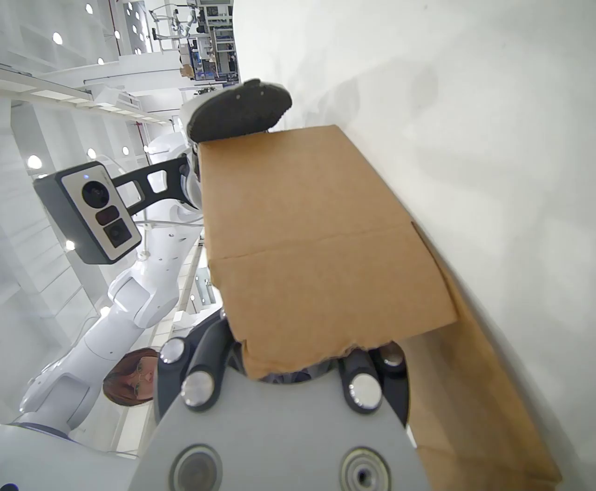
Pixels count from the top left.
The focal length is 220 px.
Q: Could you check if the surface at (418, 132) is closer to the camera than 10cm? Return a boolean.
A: true
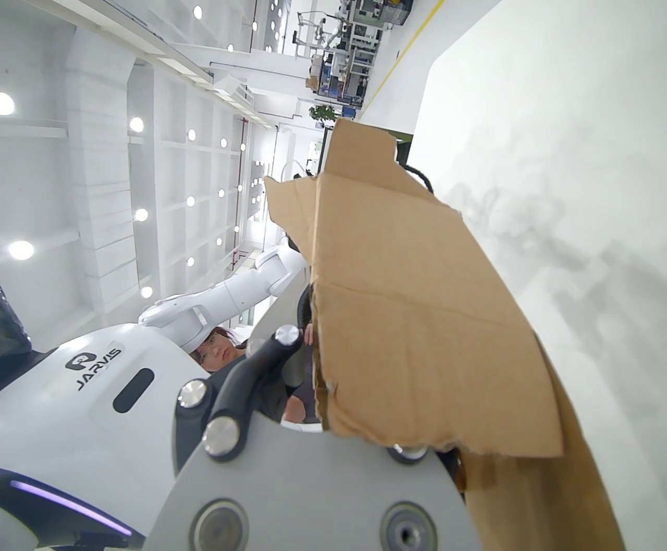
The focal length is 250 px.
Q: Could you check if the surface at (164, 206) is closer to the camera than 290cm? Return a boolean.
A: false
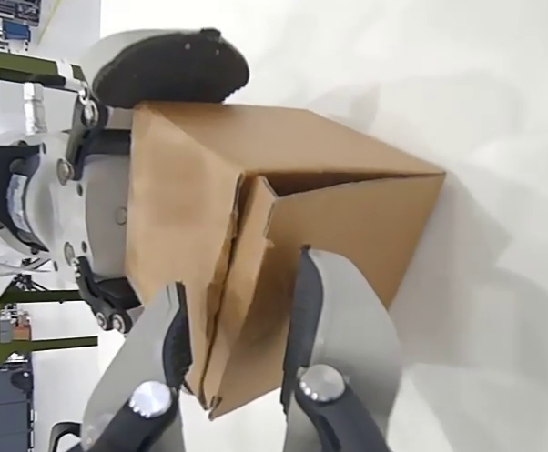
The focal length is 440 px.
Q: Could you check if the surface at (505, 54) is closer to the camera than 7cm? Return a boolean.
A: false
